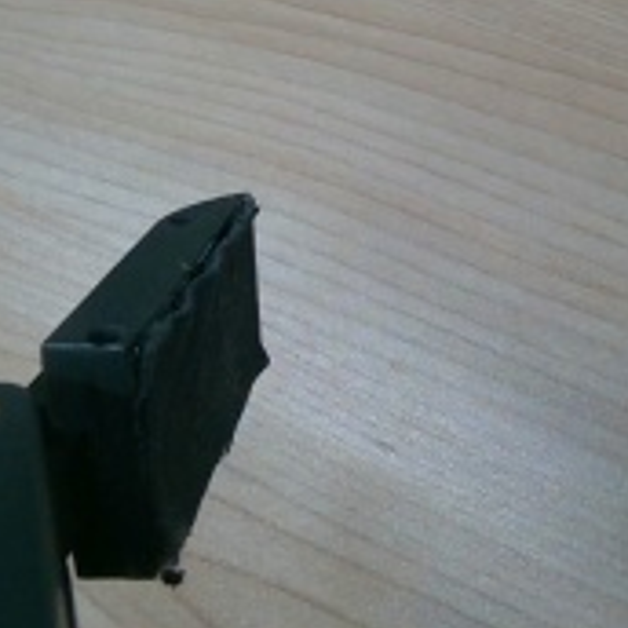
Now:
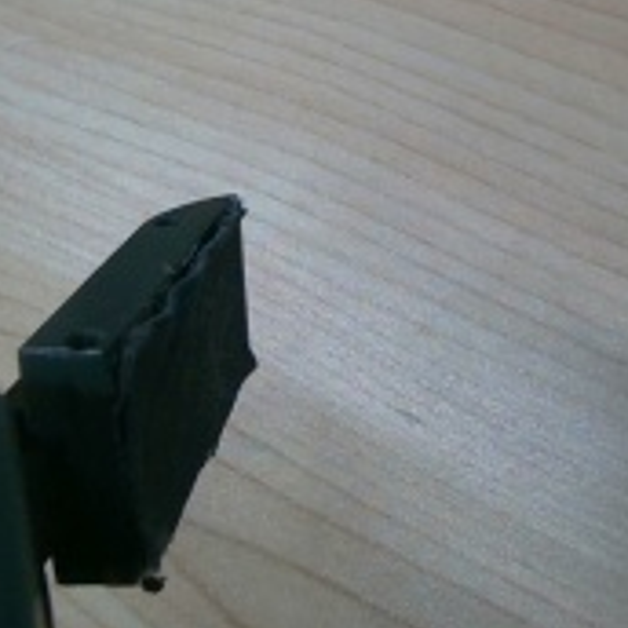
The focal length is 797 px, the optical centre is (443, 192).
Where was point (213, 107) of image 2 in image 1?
[199, 171]
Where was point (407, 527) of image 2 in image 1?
[384, 547]
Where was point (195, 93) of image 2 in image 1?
[182, 159]
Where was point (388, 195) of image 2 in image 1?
[360, 244]
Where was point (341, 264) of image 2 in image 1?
[318, 309]
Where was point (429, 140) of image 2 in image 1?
[396, 193]
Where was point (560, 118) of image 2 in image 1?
[515, 167]
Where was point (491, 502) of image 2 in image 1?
[460, 520]
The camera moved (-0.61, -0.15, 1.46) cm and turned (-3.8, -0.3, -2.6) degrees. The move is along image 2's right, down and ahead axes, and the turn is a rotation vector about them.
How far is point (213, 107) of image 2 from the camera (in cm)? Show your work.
In image 1: (199, 171)
Lens distortion: small
Corrected for the turn = (199, 171) rotated by (3.8, 0.3, 2.6) degrees = (205, 107)
Parallax in x = 205 - 213 = -8 px, too small to triangulate
Estimated depth ~ 16.0 cm
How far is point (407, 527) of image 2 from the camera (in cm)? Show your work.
In image 1: (384, 547)
Lens distortion: small
Corrected for the turn = (384, 547) rotated by (3.8, 0.3, 2.6) degrees = (375, 482)
Parallax in y = 482 - 527 = -45 px
Pixels from centre = 482 - 192 = 290 px
Depth = (focal length * move down - pixels from centre * move ahead) / parallax = (797 * (-0.15) - 290 * 1.46) / (-45) = (-119.55 - 423.4) / (-45) = -542.95 / (-45) = 12.1 cm
